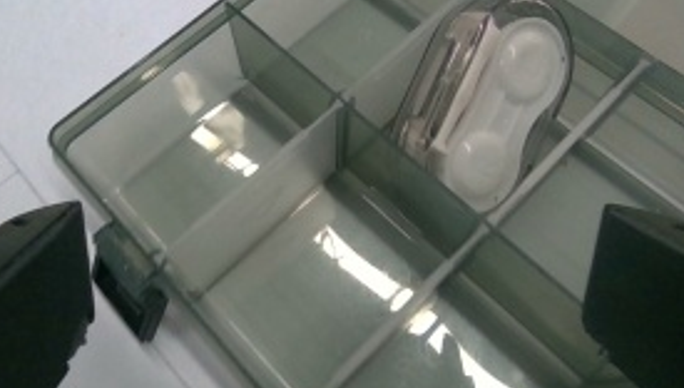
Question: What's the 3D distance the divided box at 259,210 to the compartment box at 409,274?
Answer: 5.0 cm

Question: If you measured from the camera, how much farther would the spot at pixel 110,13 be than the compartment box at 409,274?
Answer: 3.8 cm

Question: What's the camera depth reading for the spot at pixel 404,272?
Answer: 16.6 cm

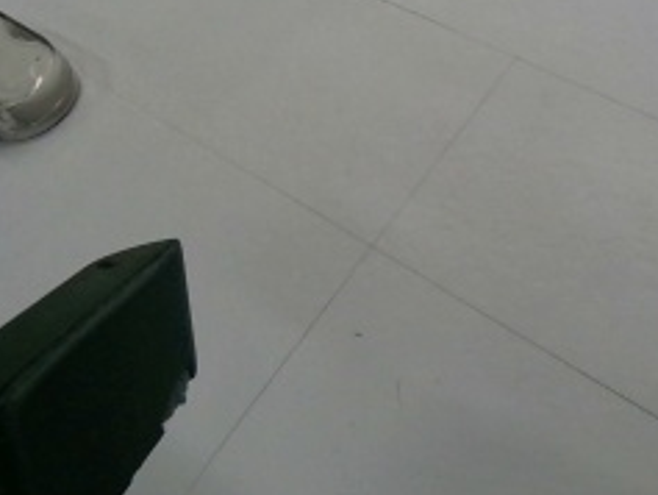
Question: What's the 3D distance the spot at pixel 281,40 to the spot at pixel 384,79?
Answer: 4.8 cm

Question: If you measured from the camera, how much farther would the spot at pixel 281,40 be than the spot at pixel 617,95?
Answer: 4.4 cm

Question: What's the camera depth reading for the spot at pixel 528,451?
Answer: 16.1 cm

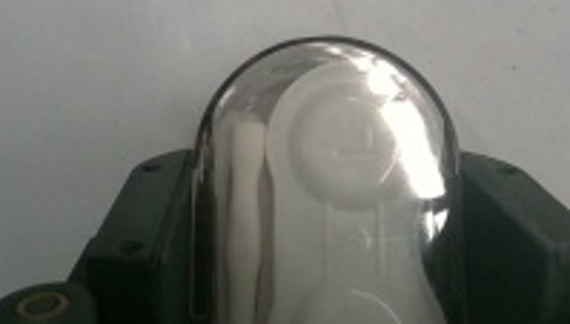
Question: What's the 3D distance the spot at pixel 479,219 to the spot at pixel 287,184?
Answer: 2.6 cm

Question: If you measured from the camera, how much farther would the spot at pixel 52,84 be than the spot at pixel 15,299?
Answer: 4.9 cm

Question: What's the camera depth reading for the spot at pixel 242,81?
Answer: 8.6 cm

